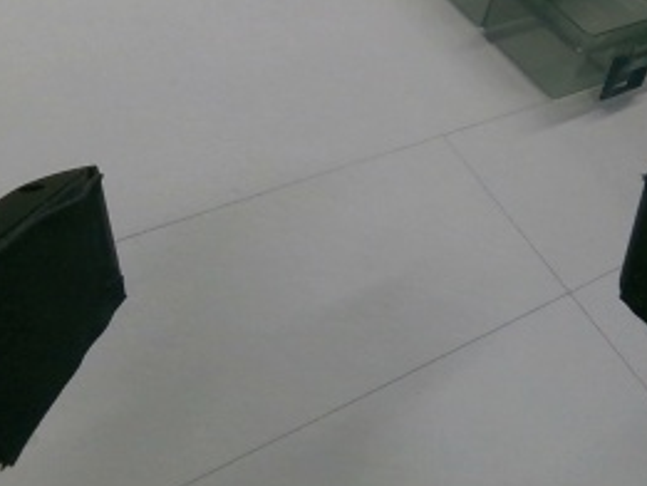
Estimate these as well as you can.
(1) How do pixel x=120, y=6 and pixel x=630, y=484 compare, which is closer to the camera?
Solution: pixel x=630, y=484
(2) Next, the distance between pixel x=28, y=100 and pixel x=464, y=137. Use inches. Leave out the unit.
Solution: 7.8
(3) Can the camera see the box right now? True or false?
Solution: True.
